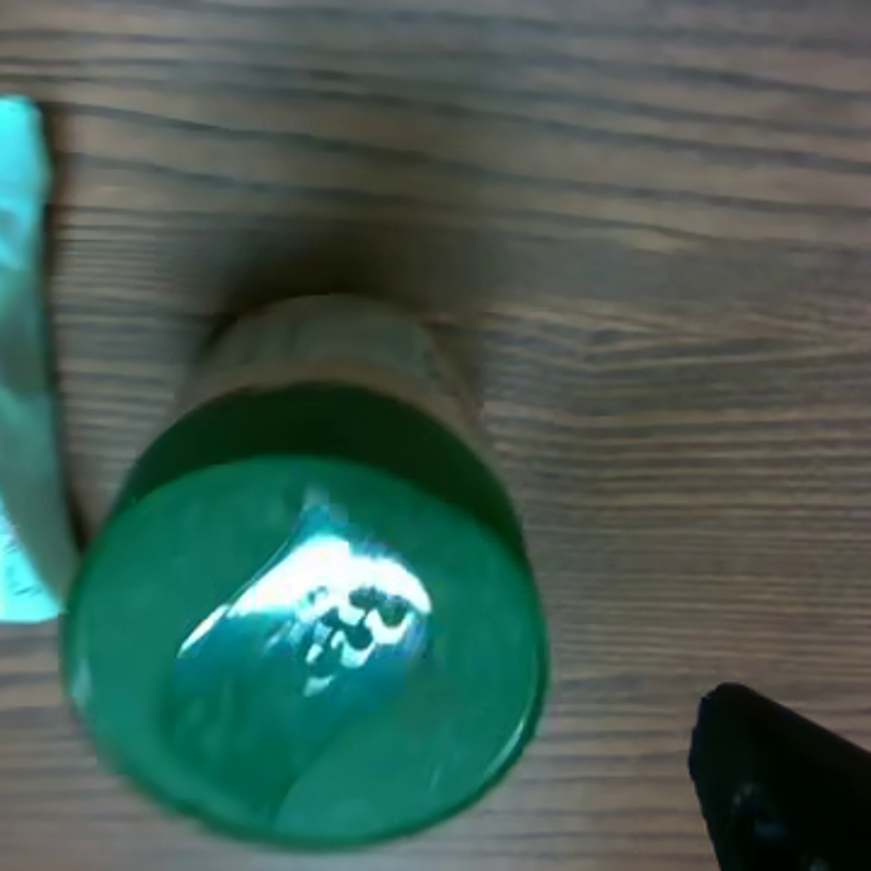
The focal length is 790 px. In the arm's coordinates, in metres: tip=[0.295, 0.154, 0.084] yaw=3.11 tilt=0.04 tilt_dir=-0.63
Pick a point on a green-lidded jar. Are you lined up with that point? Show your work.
Green-lidded jar: at (308, 642)
Spot straight below the gripper: (322, 691)
Error right in the image ~ -0.002 m
Error up in the image ~ 0.007 m
Image right, in the arm's axes = (cos(yaw), sin(yaw)) = (cos(3.11), sin(3.11)) = (-1.000, 0.032)
Image up, in the arm's axes = (-sin(yaw), cos(yaw)) = (-0.032, -1.000)
Move = error right * image right + error up * image up = -0.002 * (-1.000, 0.032) + 0.007 * (-0.032, -1.000) = (0.002, -0.007) m
Goal = tip + move = (0.295, 0.154) + (0.002, -0.007) = (0.297, 0.147) m
Distance to move = sqrt(0.002**2 + (-0.007)**2) = 0.007 m
Lined up (within 0.02 m)? 0.007 < 0.02, so yes
